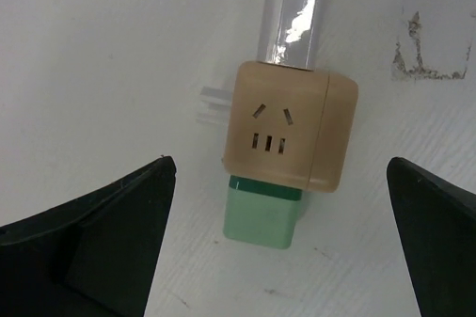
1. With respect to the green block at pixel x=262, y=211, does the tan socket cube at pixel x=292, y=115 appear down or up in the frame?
Up.
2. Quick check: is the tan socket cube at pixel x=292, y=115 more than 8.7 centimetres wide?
Nope.
